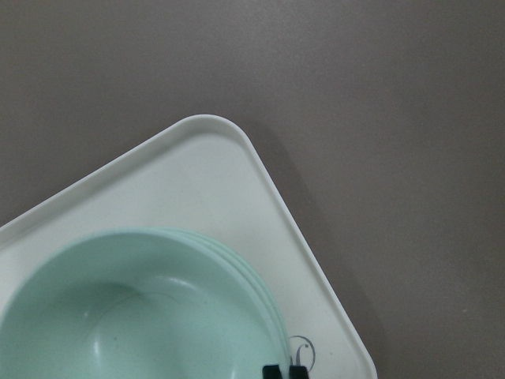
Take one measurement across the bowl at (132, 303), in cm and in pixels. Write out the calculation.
Real size ≈ 14.8 cm
Edges: (9, 303), (274, 303)
Size in the image = 274 - 9 = 265 px
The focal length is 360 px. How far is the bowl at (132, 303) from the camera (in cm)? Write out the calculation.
Distance from the camera = focal length · real size / size in the image = 360 · 14.8 / 265 = 20.1 cm
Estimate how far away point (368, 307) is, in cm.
23.2
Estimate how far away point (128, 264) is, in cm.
20.8
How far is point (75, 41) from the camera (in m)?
0.26
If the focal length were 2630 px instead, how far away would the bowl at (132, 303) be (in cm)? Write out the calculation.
Distance from the camera = focal length · real size / size in the image = 2630 · 14.8 / 265 = 146.9 cm
